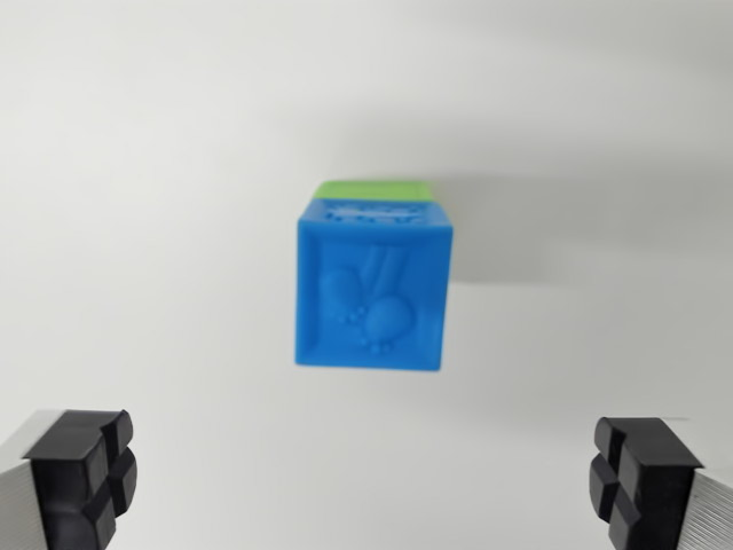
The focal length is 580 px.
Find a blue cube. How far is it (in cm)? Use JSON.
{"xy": [372, 257], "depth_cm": 20.1}
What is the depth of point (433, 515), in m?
0.350
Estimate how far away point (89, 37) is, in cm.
27.7
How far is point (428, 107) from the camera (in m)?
0.284
